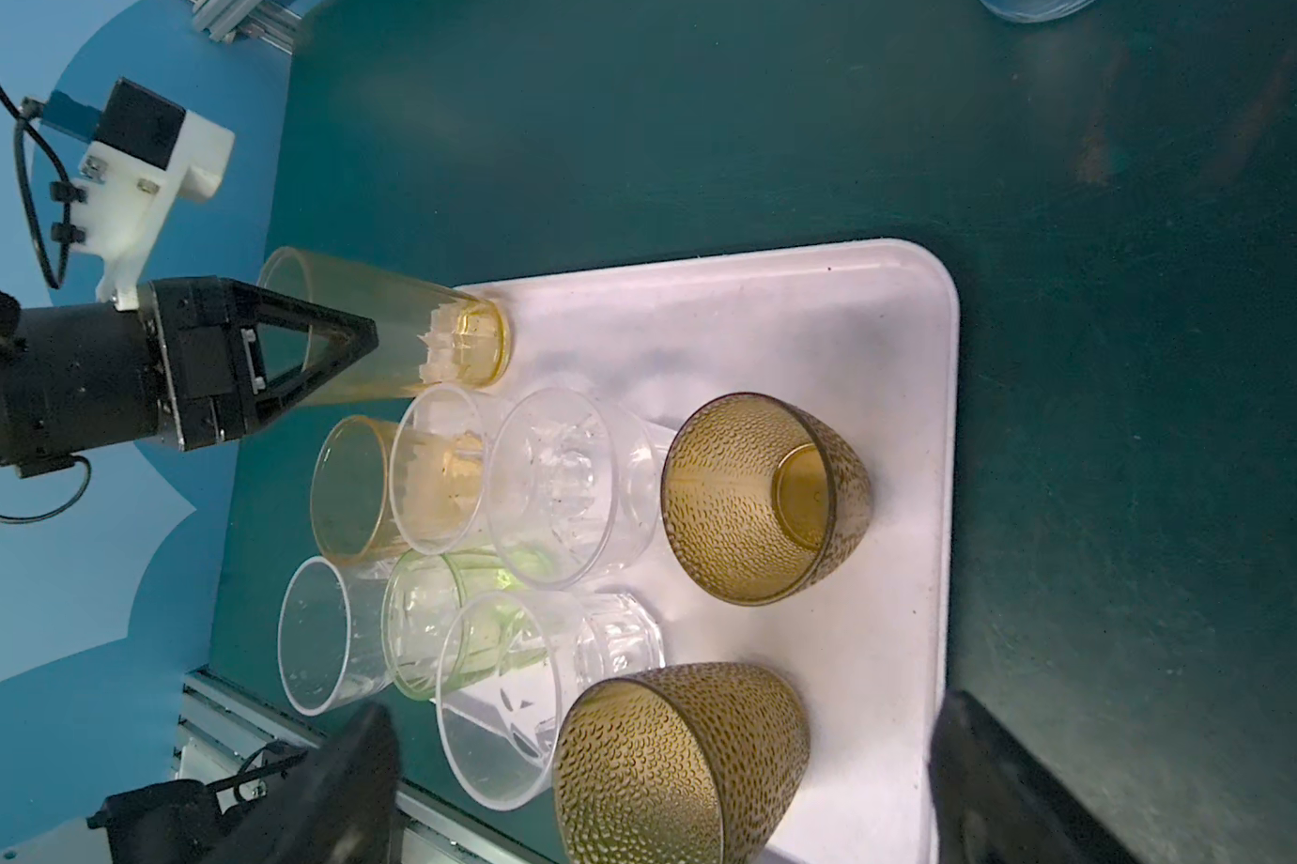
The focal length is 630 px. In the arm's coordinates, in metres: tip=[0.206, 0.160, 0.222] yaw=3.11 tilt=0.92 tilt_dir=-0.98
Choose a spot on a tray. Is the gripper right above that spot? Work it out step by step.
Tray: pixel (828, 328)
Going straight down, the gripper lands at: (957, 602)
Gap right in the picture ≈ -0.045 m
Gap up in the picture ≈ 0.120 m
Picture right, in the arm's axes = (cos(yaw), sin(yaw)) = (cos(3.11), sin(3.11)) = (-1.000, 0.032)
Picture up, in the arm's axes = (-sin(yaw), cos(yaw)) = (-0.032, -1.000)
Move = gap right × picture right + gap up × picture up = -0.045 × (-1.000, 0.032) + 0.120 × (-0.032, -1.000) = (0.041, -0.121) m
Goal = tip + move = (0.206, 0.160) + (0.041, -0.121) = (0.247, 0.039) m
Distance to move = √(0.041² + (-0.121)²) = 0.128 m
Lined up (within 0.02 m)? 0.128 ≥ 0.02, so no
